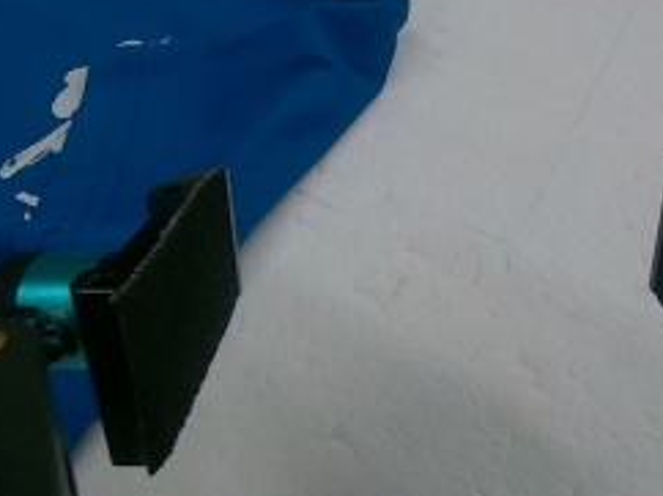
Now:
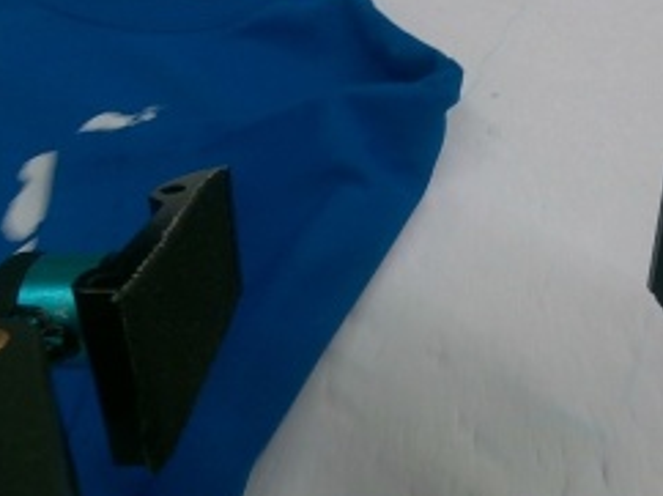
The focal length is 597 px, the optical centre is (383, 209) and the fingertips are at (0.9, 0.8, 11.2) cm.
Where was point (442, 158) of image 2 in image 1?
[394, 67]
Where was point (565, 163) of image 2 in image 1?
[496, 74]
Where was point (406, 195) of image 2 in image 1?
[363, 85]
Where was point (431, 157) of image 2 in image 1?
[385, 63]
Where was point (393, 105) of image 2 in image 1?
[352, 16]
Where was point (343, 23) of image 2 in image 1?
out of view
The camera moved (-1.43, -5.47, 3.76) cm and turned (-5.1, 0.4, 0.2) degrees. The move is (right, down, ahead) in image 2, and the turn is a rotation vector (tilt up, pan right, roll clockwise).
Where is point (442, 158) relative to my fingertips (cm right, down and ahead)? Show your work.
Same point in image 1: (394, 67)
Lens distortion: small
With the camera's turn undone = (394, 67) rotated by (5.1, -0.4, -0.2) degrees = (389, 9)
Disparity in y = 9 − 158 = -149 px
Pixels from centre = 9 − 209 = -200 px
Depth = (focal length × move down − pixels from centre × move ahead) ÷ disparity = (597 × (-5.47) − (-200) × 3.76) ÷ (-149) = (-3265.59 − (-752)) ÷ (-149) = -2513.59 ÷ (-149) = 16.9 cm
Right of the camera = (x − centre x) × depth ÷ focal length = (442 − 383) × 16.9 ÷ 597 = 1.7 cm
Down from the camera = (y − centre y) × depth ÷ focal length = (158 − 209) × 16.9 ÷ 597 = -1.4 cm
From the fingertips = (right, down, depth) − fingertips = (1.7, -1.4, 16.9) − (0.9, 0.8, 11.2) = (0.8, -2.2, 5.7) cm
Would closing now pinch that exact spot? no
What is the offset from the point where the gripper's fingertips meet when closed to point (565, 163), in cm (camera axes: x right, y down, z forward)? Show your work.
Same point in image 1: (496, 74)
Lens distortion: small
With the camera's turn undone = (496, 74) rotated by (5.1, -0.4, -0.2) degrees = (494, 17)
Disparity in y = 17 − 163 = -146 px
Pixels from centre = 17 − 209 = -192 px
Depth = (focal length × move down − pixels from centre × move ahead) ÷ disparity = (597 × (-5.47) − (-192) × 3.76) ÷ (-146) = (-3265.59 − (-721.92)) ÷ (-146) = -2543.67 ÷ (-146) = 17.4 cm
Right of the camera = (x − centre x) × depth ÷ focal length = (565 − 383) × 17.4 ÷ 597 = 5.3 cm
Down from the camera = (y − centre y) × depth ÷ focal length = (163 − 209) × 17.4 ÷ 597 = -1.3 cm
From the fingertips = (right, down, depth) − fingertips = (5.3, -1.3, 17.4) − (0.9, 0.8, 11.2) = (4.4, -2.1, 6.2) cm
Would closing now pinch that exact spot? no
